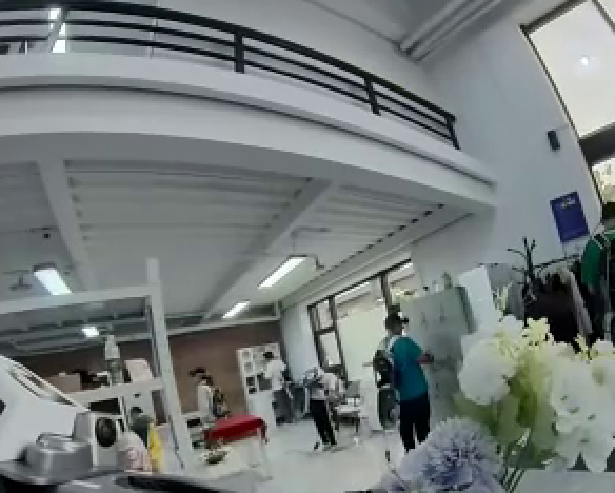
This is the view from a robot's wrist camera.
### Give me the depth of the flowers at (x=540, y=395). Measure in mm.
Around 149 mm.

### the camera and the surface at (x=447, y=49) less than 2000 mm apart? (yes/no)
no

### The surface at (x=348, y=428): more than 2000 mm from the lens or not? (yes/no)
yes

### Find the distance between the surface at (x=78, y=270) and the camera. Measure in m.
3.047 m, roughly.

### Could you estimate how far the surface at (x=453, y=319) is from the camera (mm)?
Roughly 3109 mm from the viewpoint.

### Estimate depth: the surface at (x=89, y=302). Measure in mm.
1303 mm from the camera.

